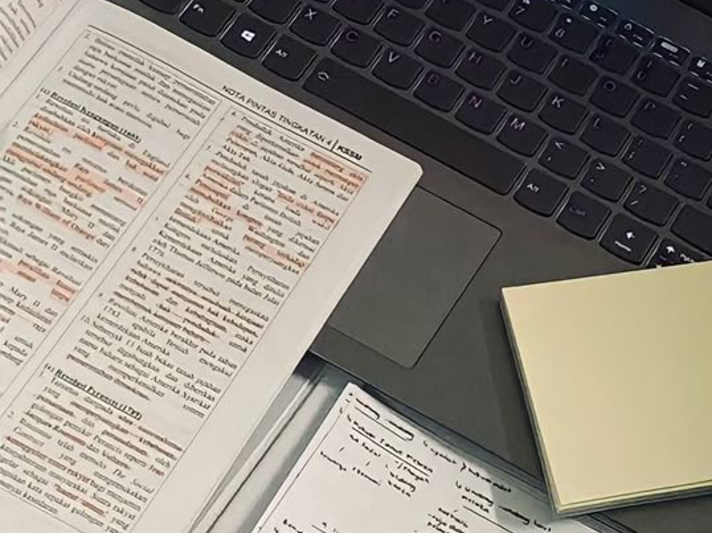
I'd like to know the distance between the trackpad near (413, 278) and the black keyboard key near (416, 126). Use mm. 61
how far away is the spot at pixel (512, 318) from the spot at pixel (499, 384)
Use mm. 24
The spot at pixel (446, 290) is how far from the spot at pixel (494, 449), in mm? 60
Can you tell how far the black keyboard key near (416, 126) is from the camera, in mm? 742
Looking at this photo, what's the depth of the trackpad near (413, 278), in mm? 714
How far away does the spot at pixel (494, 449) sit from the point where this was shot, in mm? 689
